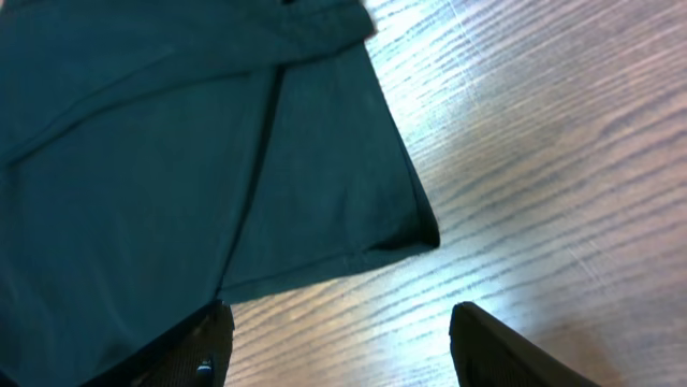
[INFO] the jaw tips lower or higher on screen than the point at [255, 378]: higher
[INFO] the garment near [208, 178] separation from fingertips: 18 centimeters
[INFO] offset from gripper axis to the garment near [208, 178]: 9 centimeters left, 2 centimeters down
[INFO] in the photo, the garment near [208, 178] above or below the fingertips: above
